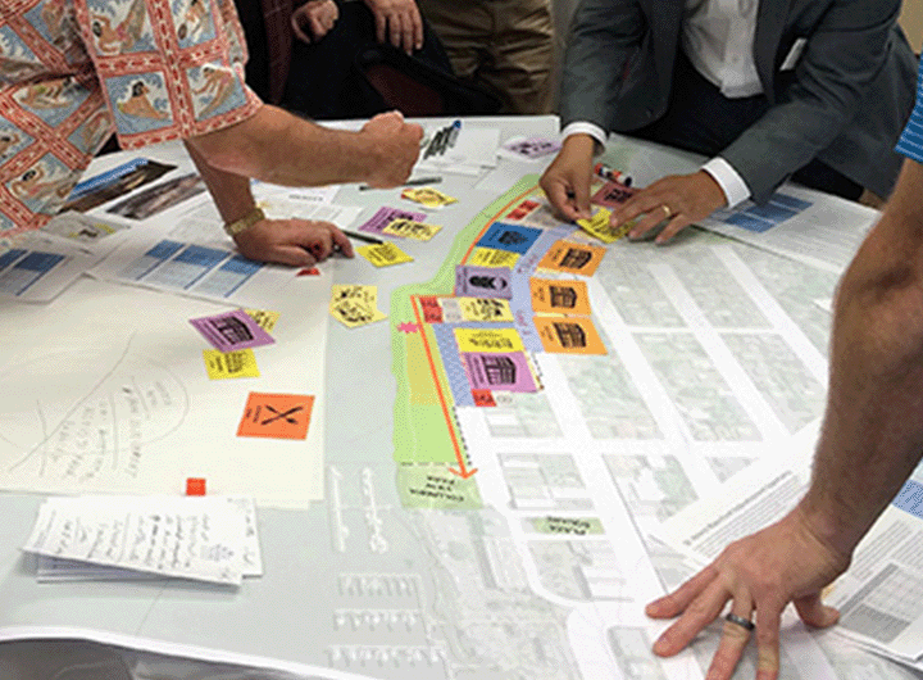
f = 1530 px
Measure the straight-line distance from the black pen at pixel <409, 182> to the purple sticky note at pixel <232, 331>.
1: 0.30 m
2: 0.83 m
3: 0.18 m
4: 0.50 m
4: 0.50 m
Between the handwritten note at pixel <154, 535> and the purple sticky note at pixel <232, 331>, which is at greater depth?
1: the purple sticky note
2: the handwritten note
1: the purple sticky note
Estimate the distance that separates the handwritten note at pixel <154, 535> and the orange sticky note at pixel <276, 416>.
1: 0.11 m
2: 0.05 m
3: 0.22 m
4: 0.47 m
3: 0.22 m
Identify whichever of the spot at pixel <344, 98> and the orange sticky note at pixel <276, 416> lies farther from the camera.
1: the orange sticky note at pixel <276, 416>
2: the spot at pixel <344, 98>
2: the spot at pixel <344, 98>
